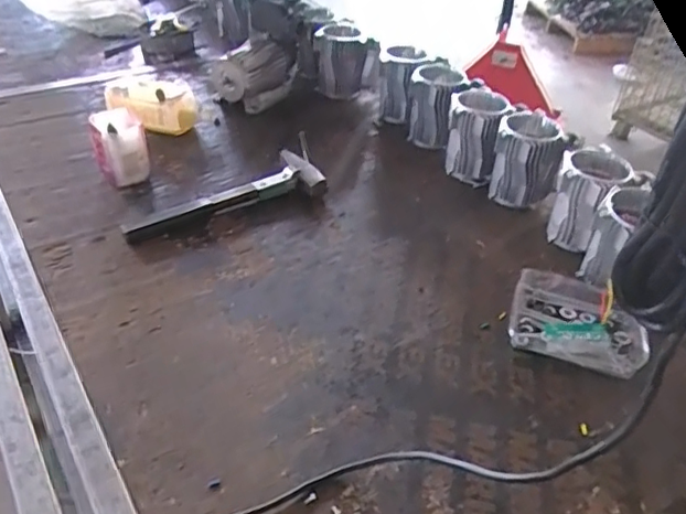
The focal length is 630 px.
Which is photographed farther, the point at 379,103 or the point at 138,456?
the point at 379,103

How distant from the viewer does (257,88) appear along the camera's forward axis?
1.280 metres

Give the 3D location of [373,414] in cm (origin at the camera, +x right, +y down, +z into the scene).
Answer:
(3.6, 18.6, 74.3)

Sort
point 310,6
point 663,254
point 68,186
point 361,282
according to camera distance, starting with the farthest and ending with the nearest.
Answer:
point 310,6 → point 68,186 → point 361,282 → point 663,254

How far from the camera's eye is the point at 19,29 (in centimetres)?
156.1

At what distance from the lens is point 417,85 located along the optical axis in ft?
3.873

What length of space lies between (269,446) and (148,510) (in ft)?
0.454

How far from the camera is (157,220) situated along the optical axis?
1.000 metres

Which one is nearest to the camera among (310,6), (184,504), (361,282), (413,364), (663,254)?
(663,254)

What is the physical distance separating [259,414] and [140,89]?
74.3 cm

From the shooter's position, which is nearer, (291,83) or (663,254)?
(663,254)

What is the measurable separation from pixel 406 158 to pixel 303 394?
0.581m

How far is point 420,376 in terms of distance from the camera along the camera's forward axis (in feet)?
2.581

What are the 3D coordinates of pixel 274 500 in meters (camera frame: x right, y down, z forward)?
(-0.071, 0.249, 0.644)

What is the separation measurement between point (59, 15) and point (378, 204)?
1.007 meters

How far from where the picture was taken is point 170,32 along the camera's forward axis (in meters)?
1.501

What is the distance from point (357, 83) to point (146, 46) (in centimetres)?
54.2

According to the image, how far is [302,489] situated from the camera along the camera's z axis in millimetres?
657

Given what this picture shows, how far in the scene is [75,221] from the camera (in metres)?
0.980

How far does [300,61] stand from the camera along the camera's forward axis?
4.353ft

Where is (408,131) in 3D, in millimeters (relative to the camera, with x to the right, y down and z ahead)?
(129, -246, 1236)

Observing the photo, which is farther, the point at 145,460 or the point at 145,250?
the point at 145,250

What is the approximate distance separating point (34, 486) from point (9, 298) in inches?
41.59
